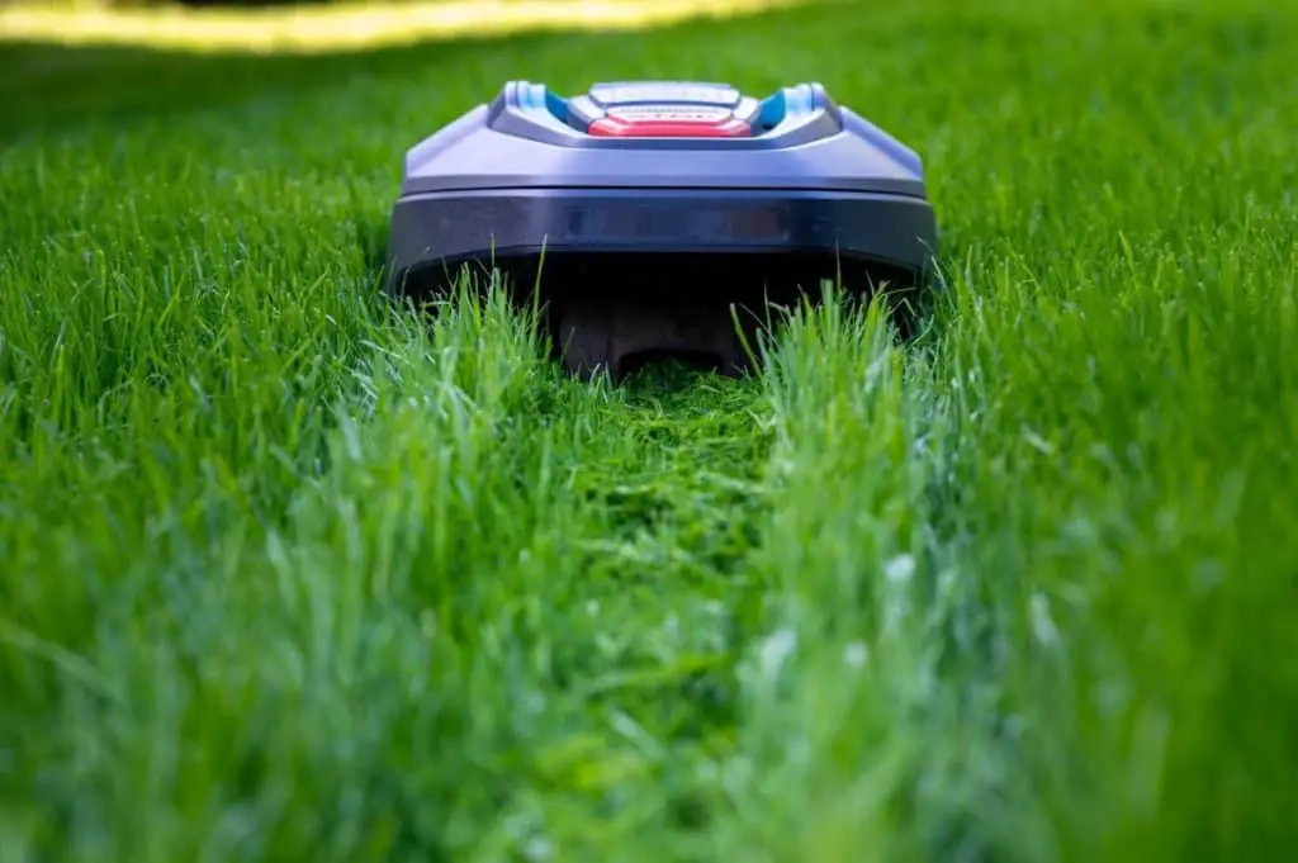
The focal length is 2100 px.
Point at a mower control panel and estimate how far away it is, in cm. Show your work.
Pixel: (667, 109)
Opposite edges: (496, 104), (835, 112)
Span in pixels = sqrt((835 - 496)^2 + (112 - 104)^2) = 339 px
Actual span: about 25.8 cm
Depth = focal length * actual span / span in pixels = 2100 * 25.8 / 339 = 159.8 cm
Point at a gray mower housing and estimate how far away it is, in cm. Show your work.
Pixel: (657, 209)
Opposite edges: (392, 213), (929, 205)
Span in pixels = sqrt((929 - 392)^2 + (213 - 205)^2) = 537 px
Actual span: about 38.3 cm
Depth = focal length * actual span / span in pixels = 2100 * 38.3 / 537 = 149.8 cm
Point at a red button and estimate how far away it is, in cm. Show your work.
Pixel: (668, 123)
Opposite edges: (591, 123), (747, 123)
Span in pixels = 747 - 591 = 156 px
Actual span: about 11.3 cm
Depth = focal length * actual span / span in pixels = 2100 * 11.3 / 156 = 152.1 cm
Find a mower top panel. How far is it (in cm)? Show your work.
Pixel: (662, 143)
Opposite edges: (413, 147), (919, 159)
Span in pixels = sqrt((919 - 413)^2 + (159 - 147)^2) = 506 px
Actual span: about 36.6 cm
Depth = focal length * actual span / span in pixels = 2100 * 36.6 / 506 = 151.9 cm
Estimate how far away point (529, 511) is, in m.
1.256
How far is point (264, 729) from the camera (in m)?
1.035
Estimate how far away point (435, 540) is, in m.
1.180
